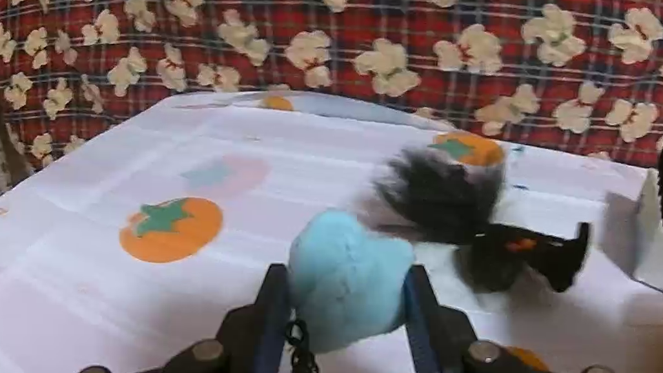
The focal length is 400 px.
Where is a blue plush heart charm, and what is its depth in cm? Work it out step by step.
Position in the image: (348, 273)
Opposite edges: (351, 215), (351, 343)
Span in pixels = 343 - 215 = 128 px
Physical span ~ 3.9 cm
Depth = focal length * physical span / span in pixels = 400 * 3.9 / 128 = 12.2 cm
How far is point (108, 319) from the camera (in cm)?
19.3
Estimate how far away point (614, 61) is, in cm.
37.6
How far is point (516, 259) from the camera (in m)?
0.218
